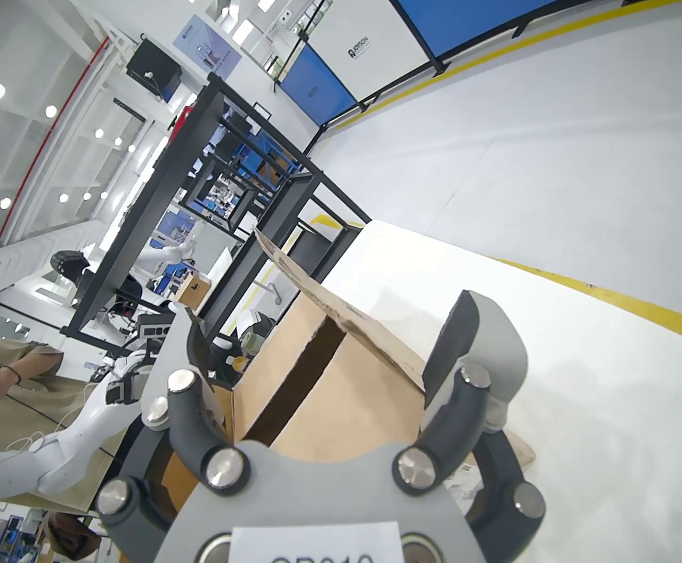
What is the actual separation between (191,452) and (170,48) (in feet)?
13.415

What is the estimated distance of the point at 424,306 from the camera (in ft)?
1.347

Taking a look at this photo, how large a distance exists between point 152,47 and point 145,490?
13.857ft

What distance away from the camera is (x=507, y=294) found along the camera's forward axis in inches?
12.36

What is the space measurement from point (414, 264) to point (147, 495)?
0.468m

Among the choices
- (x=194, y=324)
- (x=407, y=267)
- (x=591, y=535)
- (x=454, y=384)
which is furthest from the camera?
(x=407, y=267)

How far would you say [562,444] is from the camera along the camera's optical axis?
21.4 cm

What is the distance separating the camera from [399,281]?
48.7cm

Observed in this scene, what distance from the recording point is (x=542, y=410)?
23.7 centimetres

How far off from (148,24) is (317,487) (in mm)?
4294

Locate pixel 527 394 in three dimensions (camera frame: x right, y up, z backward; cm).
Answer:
(19.4, -11.6, -25.3)

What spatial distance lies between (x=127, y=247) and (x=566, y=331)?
0.909 metres

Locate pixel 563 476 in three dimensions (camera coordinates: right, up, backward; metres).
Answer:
(0.195, -0.167, -0.203)

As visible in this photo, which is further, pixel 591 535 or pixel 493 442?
pixel 591 535

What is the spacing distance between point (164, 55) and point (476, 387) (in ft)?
13.683

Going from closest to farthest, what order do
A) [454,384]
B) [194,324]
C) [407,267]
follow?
[454,384]
[194,324]
[407,267]

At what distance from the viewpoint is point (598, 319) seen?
23.3 cm

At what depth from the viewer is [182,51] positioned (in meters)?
2.621

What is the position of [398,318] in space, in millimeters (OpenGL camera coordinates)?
(107, -68, -444)

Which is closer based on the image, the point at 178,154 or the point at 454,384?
the point at 454,384

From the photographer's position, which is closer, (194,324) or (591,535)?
(194,324)

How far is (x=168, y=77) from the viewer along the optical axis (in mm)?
2779

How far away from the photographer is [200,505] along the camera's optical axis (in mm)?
51
